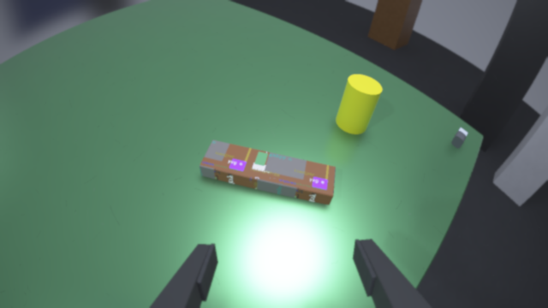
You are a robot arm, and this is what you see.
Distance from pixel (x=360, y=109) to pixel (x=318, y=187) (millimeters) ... 112
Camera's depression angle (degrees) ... 48
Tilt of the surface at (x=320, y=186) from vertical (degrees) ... 90
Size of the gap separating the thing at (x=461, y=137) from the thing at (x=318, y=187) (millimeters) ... 208
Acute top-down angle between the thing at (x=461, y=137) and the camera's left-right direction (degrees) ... 42
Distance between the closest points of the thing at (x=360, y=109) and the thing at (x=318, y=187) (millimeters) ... 76
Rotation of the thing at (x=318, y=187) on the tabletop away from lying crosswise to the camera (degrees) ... 12
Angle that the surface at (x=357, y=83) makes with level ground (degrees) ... 1
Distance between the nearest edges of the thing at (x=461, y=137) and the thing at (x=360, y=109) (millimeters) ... 137
